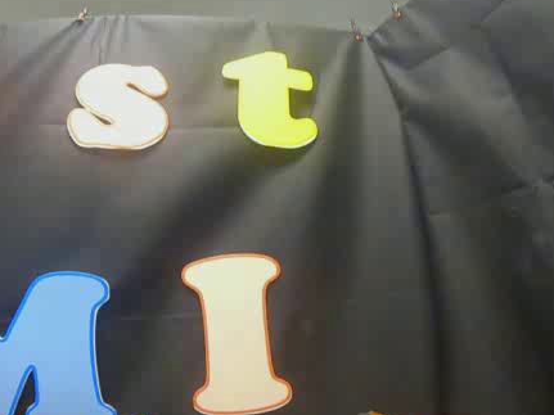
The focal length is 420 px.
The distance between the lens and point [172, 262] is 0.761 meters.
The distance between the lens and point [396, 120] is 1.110 meters.
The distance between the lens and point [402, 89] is 1.129 meters.
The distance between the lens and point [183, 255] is 0.774 meters.
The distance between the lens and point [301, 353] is 0.805 meters.
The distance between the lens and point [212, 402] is 0.689 meters.
